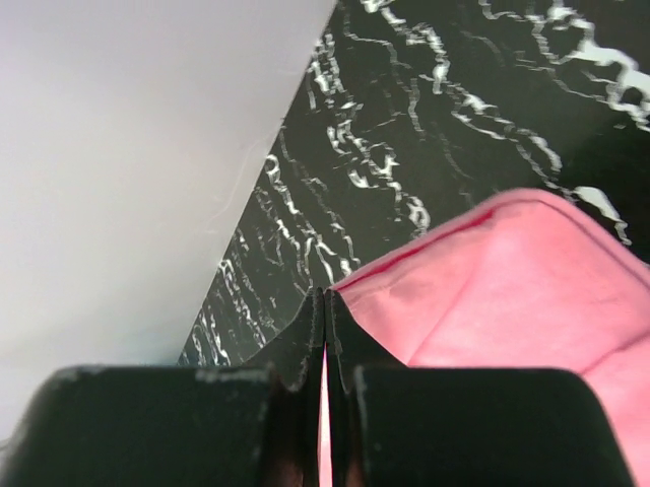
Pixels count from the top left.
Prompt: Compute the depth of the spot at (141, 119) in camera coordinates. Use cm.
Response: Around 36.5 cm

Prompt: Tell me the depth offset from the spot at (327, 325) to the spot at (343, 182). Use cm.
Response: Around 27.7 cm

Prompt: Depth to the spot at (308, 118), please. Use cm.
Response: Around 41.6 cm

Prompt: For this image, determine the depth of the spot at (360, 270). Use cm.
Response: Around 36.1 cm

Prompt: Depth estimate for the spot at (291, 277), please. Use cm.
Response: Around 47.8 cm

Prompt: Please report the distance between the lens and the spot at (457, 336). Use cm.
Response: Around 29.3 cm

